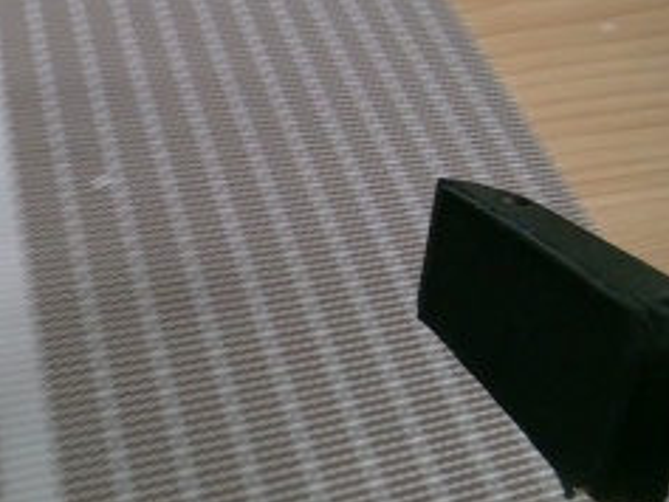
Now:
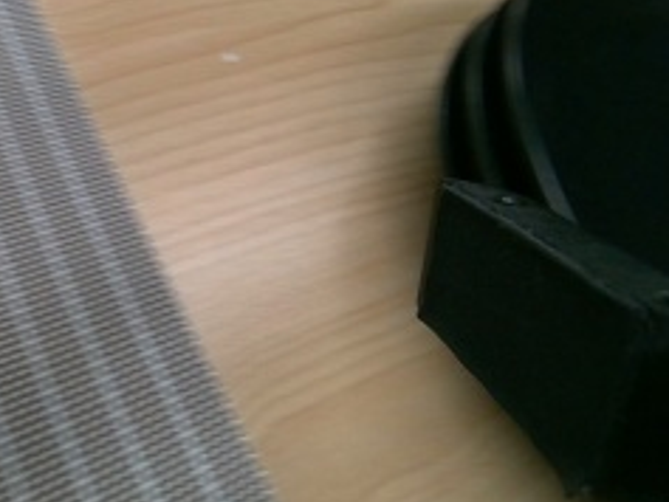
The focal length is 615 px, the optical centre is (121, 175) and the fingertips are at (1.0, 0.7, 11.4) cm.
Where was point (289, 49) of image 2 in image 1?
[663, 26]
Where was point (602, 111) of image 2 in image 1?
out of view
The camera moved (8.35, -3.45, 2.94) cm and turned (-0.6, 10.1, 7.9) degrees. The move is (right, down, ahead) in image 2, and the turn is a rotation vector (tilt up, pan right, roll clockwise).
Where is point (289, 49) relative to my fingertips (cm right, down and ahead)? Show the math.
Same point in image 1: (663, 26)
Lens distortion: small
Without the rotation = (663, 26) rotated by (0.6, -10.1, -7.9) degrees = (474, -20)
Parallax in x = 474 − 289 = 185 px
Pixels from centre = 474 − 121 = 353 px
Depth = (focal length × move right − pixels from centre × move ahead) / parallax = (615 × 8.35 − 353 × 2.94) / 185 = (5135.25 − 1037.82) / 185 = 4097.43 / 185 = 22.1 cm
Right of the camera = (x − centre x) × depth / focal length = (289 − 121) × 22.1 / 615 = 6.0 cm
Down from the camera = (y − centre y) × depth / focal length = (49 − 175) × 22.1 / 615 = -4.5 cm
Offset = (right, down, depth) − fingertips = (6.0, -4.5, 22.1) − (1.0, 0.7, 11.4) = (5.0, -5.2, 10.7) cm
Between the fingers? no
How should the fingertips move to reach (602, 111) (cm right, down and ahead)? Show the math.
Same point in image 1: out of view, so can't triangulate
Depth by eye ≈ 19.3 cm
Right of the camera ≈ 15.3 cm
Down from the camera ≈ -2.0 cm
Offset = (right, down, depth) − fingertips = (15.3, -2.0, 19.3) − (1.0, 0.7, 11.4) = (14.3, -2.7, 7.9) cm
Between the fingers? no
